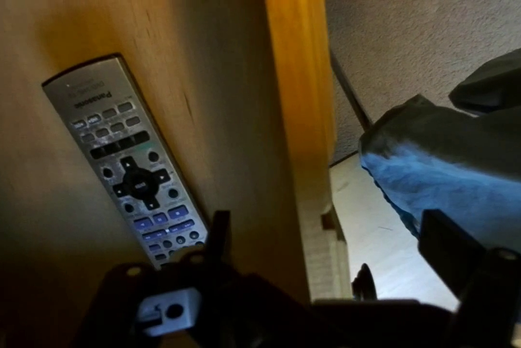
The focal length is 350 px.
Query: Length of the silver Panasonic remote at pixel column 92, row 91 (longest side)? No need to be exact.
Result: Measured end to end, the silver Panasonic remote at pixel column 92, row 91 is approximately 0.13 m.
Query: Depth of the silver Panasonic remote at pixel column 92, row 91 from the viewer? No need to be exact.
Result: From the viewpoint of this photo, the silver Panasonic remote at pixel column 92, row 91 is 0.20 m away.
